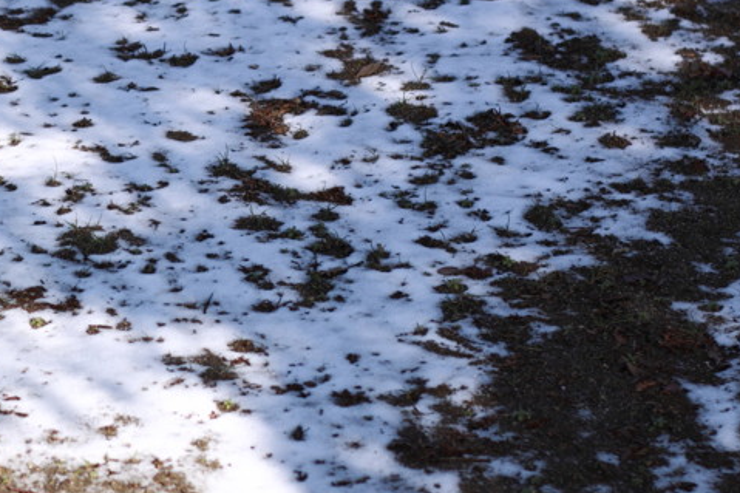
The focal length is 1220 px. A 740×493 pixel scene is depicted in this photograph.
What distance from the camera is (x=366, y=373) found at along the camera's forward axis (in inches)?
228

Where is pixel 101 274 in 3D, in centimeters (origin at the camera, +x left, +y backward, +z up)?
(143, -639, -15)

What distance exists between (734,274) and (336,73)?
123 inches

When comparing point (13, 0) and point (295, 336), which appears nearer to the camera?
point (295, 336)

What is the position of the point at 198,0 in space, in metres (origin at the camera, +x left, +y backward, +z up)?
(1.31, -9.25, 1.89)

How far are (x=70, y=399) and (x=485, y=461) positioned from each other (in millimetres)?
1884

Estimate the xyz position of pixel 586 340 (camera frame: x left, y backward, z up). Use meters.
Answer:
(-1.03, -6.03, -0.45)

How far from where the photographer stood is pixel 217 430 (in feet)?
17.6

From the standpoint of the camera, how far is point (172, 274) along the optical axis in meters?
6.44

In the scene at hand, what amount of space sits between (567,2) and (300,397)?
4797mm

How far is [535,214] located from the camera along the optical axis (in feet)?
23.2

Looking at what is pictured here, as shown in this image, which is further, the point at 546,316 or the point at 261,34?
the point at 261,34

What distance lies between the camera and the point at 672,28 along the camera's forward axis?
8.95 m

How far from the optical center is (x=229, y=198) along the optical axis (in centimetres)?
714

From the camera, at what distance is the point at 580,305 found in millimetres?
6278

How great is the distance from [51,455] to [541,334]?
243 cm

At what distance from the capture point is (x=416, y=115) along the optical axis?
8.01m

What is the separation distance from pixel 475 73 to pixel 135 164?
98.3 inches

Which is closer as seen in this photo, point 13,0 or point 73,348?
point 73,348

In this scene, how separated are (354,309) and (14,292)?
176cm

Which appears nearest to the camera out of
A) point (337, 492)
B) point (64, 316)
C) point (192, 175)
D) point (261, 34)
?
point (337, 492)

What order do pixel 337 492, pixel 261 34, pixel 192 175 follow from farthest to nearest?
pixel 261 34 > pixel 192 175 > pixel 337 492

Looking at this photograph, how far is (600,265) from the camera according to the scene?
6.61 meters
